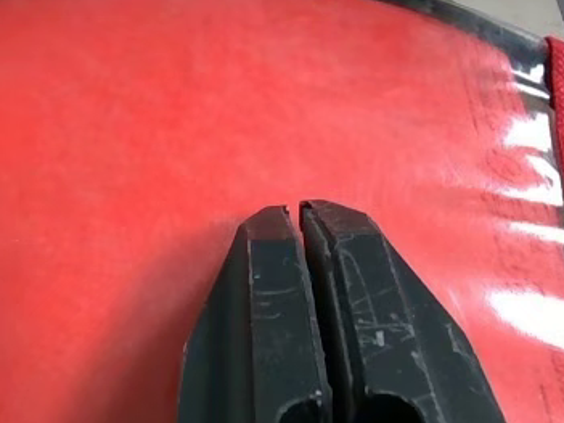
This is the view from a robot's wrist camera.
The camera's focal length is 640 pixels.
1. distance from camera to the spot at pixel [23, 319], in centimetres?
That's 9.5 centimetres.
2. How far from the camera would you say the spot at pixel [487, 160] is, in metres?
Depth: 0.130 metres.
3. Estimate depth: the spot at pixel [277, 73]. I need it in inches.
About 5.3 inches.
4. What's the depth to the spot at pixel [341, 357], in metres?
That's 0.067 metres.
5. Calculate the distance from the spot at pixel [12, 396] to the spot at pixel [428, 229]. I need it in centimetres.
Approximately 7.5 centimetres.
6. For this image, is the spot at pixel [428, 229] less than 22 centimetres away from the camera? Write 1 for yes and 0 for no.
1
